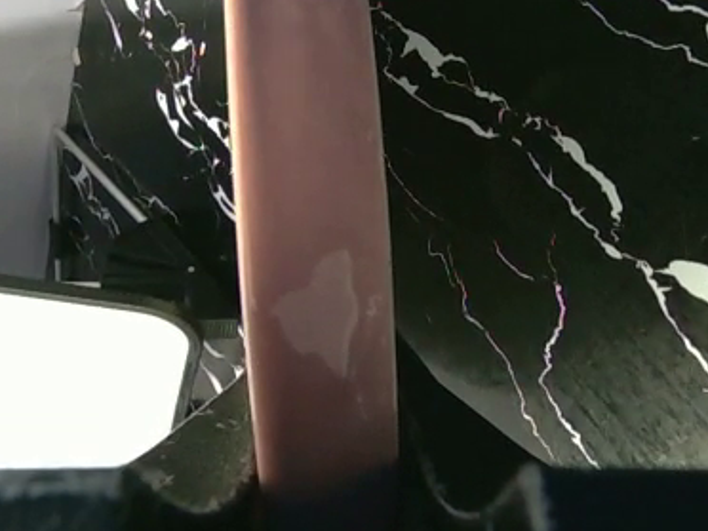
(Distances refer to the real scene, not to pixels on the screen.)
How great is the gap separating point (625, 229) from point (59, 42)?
11.77 inches

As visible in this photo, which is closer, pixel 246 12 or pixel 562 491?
pixel 562 491

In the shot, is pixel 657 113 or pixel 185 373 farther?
pixel 185 373

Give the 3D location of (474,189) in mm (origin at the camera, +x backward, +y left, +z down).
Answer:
(-212, -34, -22)

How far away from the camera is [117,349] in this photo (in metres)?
0.284

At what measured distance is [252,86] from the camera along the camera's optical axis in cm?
7.4

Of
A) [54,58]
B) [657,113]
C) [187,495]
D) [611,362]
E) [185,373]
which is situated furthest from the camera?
[54,58]

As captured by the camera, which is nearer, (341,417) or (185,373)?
(341,417)

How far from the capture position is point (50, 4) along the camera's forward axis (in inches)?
13.63

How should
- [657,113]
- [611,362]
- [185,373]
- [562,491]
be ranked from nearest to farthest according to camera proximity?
[562,491]
[657,113]
[611,362]
[185,373]

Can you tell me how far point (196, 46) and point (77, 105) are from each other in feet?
0.434

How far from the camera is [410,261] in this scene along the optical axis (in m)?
0.241

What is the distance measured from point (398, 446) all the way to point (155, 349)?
21.9 cm

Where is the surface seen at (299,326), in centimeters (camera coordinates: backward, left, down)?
(-7.6, 0.5, 0.6)

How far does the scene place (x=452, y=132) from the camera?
212 mm

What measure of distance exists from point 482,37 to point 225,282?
174 mm

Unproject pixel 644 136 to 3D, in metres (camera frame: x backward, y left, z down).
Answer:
(-0.171, -0.067, -0.030)

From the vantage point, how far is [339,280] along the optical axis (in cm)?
7.6

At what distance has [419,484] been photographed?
0.238ft

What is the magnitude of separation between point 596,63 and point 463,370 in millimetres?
106

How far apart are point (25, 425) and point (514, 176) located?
0.248m

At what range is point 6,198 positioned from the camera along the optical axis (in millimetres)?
431

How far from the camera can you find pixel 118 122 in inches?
14.24
